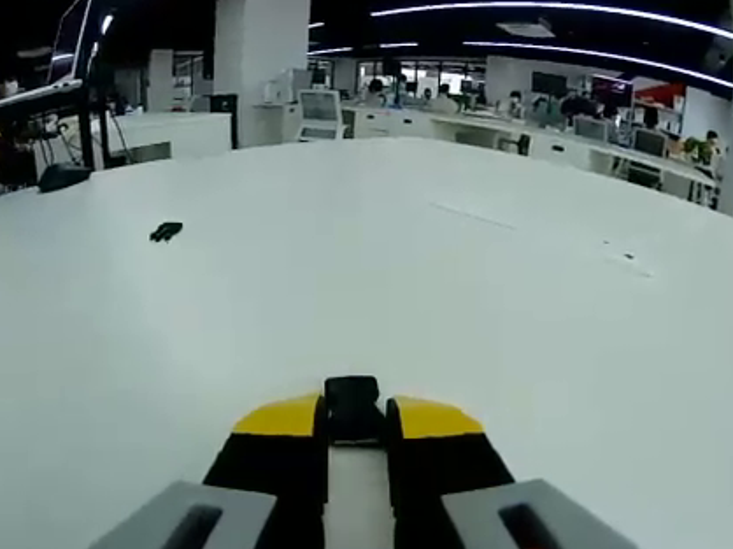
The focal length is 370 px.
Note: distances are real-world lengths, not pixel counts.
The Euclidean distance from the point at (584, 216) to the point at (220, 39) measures 5.51m.
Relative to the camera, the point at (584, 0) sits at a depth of 2.91m.
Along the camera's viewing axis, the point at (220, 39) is 4.18m out.
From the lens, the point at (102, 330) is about 0.16m away.
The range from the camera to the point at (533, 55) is 4.20m.
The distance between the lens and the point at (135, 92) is 4.30m.
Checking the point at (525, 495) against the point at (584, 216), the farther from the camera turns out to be the point at (584, 216).
